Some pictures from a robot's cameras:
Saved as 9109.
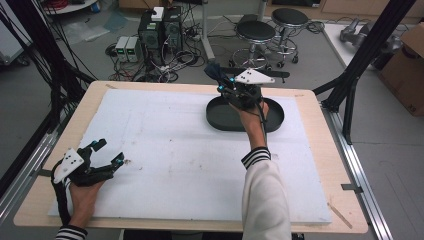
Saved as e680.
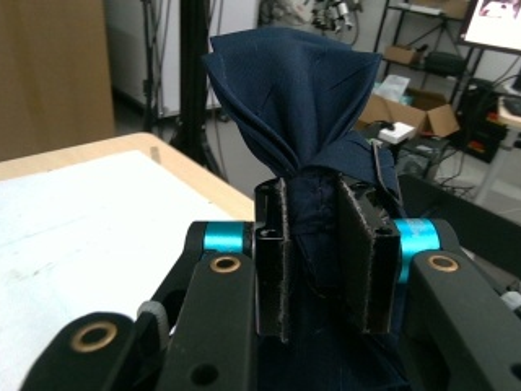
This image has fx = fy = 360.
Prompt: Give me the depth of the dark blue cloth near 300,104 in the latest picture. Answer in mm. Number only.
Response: 93

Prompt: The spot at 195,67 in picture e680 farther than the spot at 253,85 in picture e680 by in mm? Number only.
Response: 1173

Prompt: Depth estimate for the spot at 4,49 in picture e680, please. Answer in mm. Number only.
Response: 1427

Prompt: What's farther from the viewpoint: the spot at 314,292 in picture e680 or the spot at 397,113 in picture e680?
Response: spot at 397,113 in picture e680

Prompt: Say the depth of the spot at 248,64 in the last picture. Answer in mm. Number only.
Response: 96

